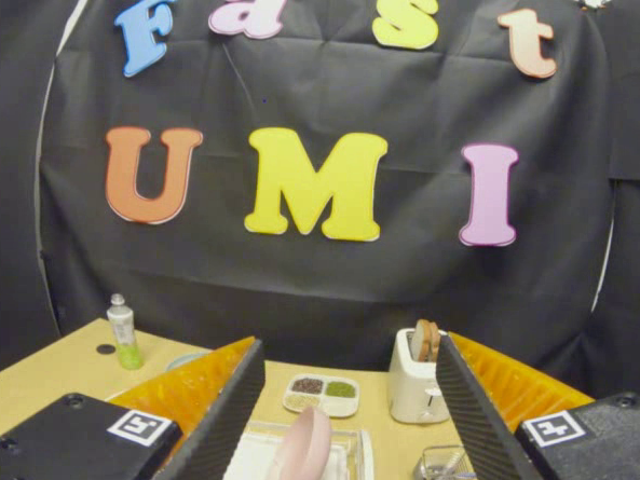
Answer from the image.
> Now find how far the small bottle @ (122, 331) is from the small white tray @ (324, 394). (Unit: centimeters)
46.9 cm
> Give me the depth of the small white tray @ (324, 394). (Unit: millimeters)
697 mm
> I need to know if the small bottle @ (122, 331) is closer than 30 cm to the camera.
no
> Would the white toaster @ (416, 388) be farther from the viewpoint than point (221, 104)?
no
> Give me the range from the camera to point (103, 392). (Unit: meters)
0.558 m
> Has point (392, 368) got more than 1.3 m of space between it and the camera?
no
